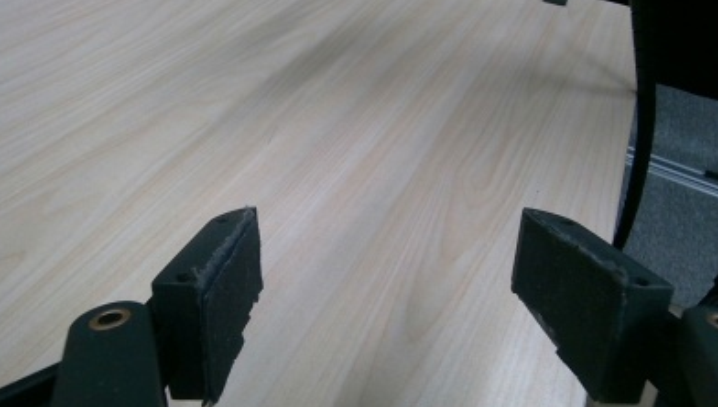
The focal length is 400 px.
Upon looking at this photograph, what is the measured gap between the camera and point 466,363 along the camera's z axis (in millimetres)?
157

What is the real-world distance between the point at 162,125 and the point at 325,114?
9.8cm

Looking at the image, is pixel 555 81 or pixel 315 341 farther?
pixel 555 81

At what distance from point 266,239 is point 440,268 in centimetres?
8.3

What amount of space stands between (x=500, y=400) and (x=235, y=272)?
121 millimetres

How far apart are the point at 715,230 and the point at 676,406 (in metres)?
1.309

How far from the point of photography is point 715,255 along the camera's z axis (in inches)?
38.80

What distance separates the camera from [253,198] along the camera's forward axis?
205 mm

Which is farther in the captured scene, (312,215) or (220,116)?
(220,116)

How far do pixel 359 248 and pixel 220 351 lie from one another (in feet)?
0.389

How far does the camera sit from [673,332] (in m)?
0.067

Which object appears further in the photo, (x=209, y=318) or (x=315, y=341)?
(x=315, y=341)

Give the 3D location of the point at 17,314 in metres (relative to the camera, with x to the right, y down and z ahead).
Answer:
(-0.140, 0.045, 0.159)

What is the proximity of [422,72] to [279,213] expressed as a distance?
0.157 meters

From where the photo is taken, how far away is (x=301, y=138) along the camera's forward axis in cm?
23.5

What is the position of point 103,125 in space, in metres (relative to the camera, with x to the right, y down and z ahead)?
(-0.152, -0.046, 0.234)

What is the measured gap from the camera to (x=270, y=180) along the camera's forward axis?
0.213 m

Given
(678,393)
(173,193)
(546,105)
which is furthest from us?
(546,105)

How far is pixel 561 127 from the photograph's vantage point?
0.841ft

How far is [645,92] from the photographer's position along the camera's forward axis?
288 mm

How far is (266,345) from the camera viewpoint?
15.7 centimetres

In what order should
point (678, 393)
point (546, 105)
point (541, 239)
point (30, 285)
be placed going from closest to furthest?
point (678, 393) → point (541, 239) → point (30, 285) → point (546, 105)

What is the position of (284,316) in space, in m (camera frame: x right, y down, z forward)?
(-0.031, 0.047, 0.166)
